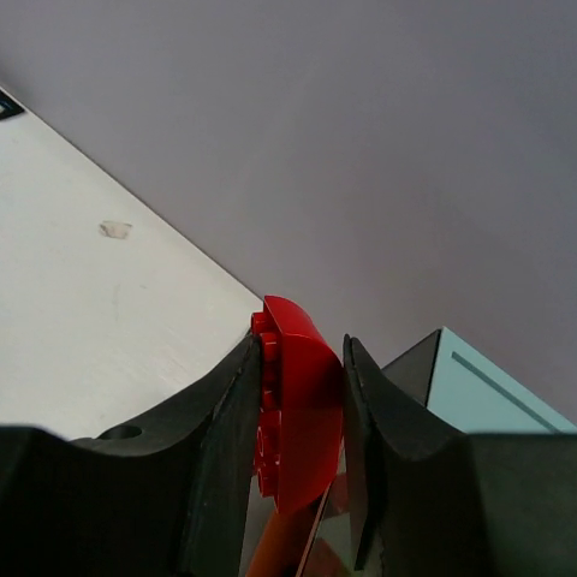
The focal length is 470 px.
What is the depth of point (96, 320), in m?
0.40
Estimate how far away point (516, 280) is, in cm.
39.7
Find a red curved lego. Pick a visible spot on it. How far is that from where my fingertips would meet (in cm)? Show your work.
Where the fingertips would meet: at (302, 348), depth ≈ 14.9 cm
Red curved lego: at (302, 417), depth ≈ 14.0 cm
Forward = object depth - fingertip depth = 14.0 - 14.9 = -0.9 cm
Right of the fingertips ≈ 0.0 cm
Down from the fingertips ≈ 2.0 cm
Total distance = √(forward² + right² + down²) = √((-0.9)² + 0.0² + 2.0²) = 2.2 cm
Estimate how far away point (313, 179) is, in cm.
41.4
